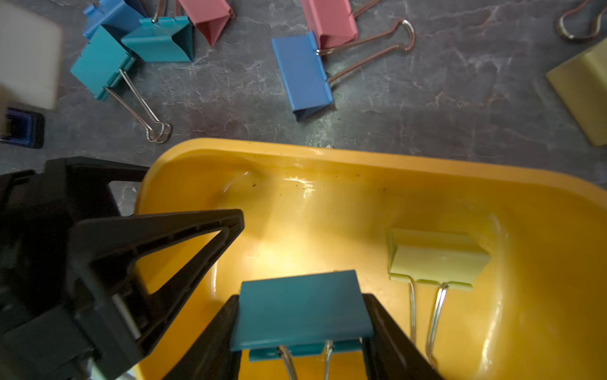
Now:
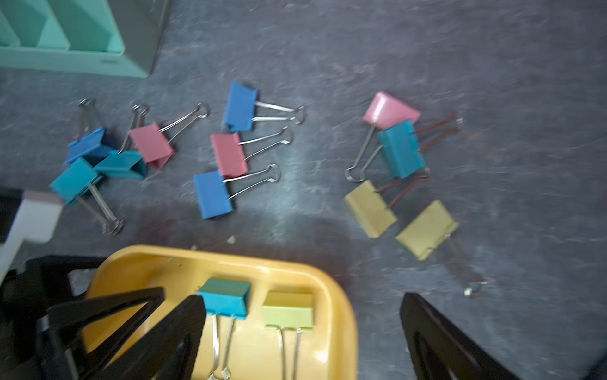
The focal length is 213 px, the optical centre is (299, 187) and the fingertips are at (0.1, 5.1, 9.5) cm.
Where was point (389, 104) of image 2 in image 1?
out of view
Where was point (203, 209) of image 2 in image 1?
[289, 97]
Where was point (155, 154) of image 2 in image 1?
[206, 12]
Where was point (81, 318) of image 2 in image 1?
[132, 245]
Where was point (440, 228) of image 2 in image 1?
out of view
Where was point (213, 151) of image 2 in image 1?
[297, 5]
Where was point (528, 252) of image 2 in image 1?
out of view
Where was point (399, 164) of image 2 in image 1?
out of view
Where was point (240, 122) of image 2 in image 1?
out of view
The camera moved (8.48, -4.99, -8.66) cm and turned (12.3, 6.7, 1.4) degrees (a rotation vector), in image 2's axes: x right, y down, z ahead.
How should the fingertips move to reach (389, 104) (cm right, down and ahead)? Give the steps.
Same point in image 1: out of view, so can't triangulate
Depth ≈ 24.2 cm
Right of the camera ≈ 10.2 cm
Down from the camera ≈ -8.8 cm
Offset = (right, down, depth) - fingertips = (10.2, -8.8, 24.2) - (0.1, 5.1, 9.5) = (10.1, -13.9, 14.7) cm
Would the fingertips close on that exact spot? no
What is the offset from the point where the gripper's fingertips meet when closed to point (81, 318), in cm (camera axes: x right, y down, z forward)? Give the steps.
Same point in image 1: (132, 245)
Lens distortion: small, but non-square pixels can throw off triangulation
Depth ≈ 15.8 cm
Right of the camera ≈ -16.2 cm
Down from the camera ≈ 9.1 cm
Offset = (right, down, depth) - fingertips = (-16.2, 9.1, 15.8) - (0.1, 5.1, 9.5) = (-16.3, 4.0, 6.3) cm
Would the fingertips close on that exact spot? no
